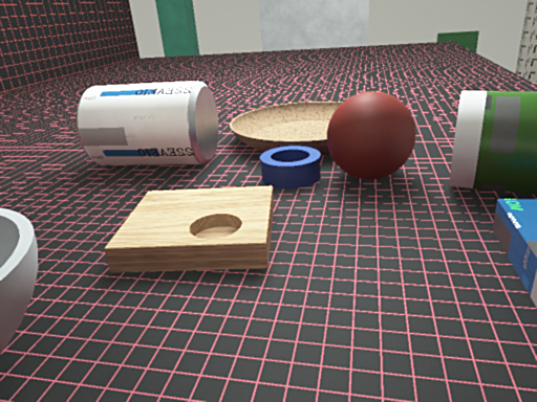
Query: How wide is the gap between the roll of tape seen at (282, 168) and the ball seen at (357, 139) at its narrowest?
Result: 0.3 in
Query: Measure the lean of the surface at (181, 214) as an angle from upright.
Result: 90 degrees
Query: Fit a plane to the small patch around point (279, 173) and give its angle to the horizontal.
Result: 90 degrees
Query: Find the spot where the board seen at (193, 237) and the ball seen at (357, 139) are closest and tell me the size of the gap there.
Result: 2.2 in
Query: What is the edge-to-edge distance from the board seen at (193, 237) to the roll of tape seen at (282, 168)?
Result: 1.2 in
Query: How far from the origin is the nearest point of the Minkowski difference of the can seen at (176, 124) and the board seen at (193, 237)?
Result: 2.7 in
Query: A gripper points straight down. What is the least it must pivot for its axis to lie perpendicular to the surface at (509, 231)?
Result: 90 degrees
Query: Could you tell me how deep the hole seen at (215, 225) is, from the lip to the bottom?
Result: 0.4 in
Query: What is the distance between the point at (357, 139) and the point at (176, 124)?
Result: 5.9 in
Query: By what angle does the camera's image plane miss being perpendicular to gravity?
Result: 65 degrees
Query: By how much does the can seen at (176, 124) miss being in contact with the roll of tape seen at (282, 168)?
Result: 2.2 in
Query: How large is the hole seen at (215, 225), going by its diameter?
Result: 1.2 in
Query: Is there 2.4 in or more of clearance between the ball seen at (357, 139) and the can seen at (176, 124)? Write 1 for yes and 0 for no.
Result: 1
